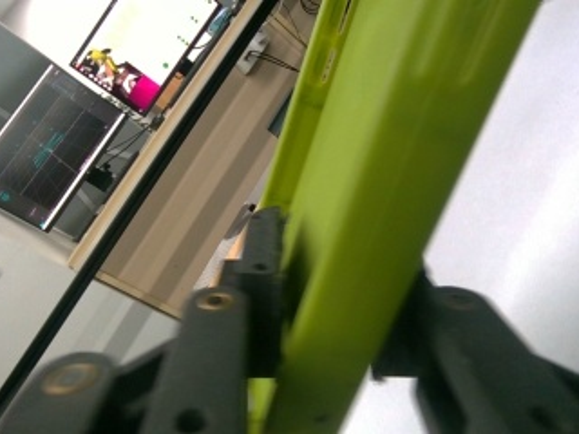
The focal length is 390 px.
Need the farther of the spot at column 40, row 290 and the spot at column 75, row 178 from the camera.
spot at column 75, row 178
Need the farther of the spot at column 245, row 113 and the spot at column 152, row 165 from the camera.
spot at column 245, row 113
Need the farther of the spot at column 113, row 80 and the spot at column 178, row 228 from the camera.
spot at column 113, row 80
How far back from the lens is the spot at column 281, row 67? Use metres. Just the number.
1.57
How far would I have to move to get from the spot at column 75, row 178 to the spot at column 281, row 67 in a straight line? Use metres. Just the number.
0.99
